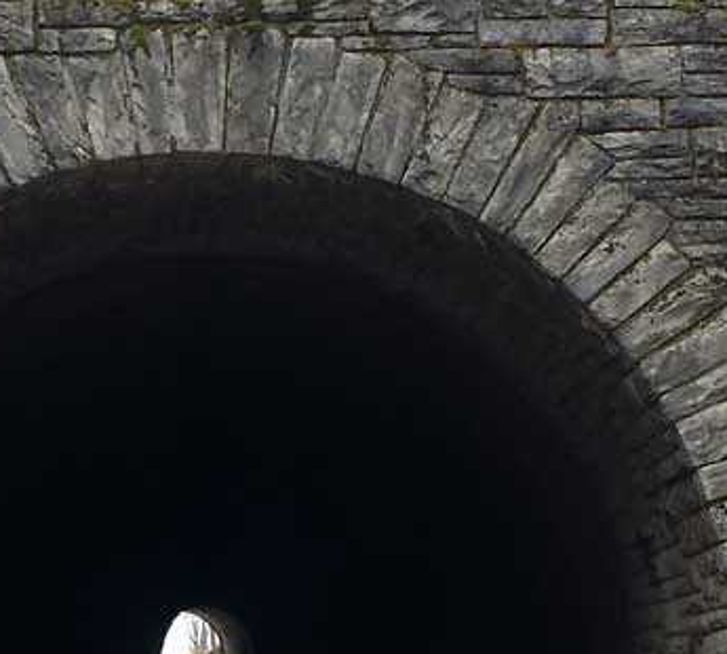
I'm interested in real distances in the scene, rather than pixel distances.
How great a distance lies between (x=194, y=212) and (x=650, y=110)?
14.7ft

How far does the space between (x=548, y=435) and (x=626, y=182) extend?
4.57 meters

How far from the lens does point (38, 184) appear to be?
17001mm

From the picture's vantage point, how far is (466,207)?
17.0 m

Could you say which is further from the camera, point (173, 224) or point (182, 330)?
point (182, 330)

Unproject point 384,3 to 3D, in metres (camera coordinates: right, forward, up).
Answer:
(0.17, 17.18, 2.65)

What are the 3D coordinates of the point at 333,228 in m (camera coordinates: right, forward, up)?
(-0.27, 19.34, 0.90)

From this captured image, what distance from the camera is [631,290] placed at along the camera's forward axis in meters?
17.0

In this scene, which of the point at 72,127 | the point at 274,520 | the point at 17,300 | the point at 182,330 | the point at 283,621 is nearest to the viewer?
the point at 72,127

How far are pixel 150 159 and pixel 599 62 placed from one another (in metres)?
3.77

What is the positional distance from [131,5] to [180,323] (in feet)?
27.9

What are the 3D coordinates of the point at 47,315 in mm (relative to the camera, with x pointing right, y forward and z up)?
(-3407, 22488, 125)

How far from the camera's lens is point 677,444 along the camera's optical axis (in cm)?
1709

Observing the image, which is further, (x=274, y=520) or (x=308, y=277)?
(x=274, y=520)

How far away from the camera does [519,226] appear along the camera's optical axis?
17.0m

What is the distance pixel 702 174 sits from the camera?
56.6 feet

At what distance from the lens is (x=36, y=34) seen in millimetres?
16953

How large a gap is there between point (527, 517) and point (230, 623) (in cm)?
4784

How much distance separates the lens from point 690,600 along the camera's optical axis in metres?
18.0

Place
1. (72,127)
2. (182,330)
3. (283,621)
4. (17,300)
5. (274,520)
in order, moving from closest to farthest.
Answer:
(72,127) < (17,300) < (182,330) < (274,520) < (283,621)

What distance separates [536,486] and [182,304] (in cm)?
458

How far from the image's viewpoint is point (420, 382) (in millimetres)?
24565

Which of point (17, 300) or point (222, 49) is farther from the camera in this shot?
point (17, 300)
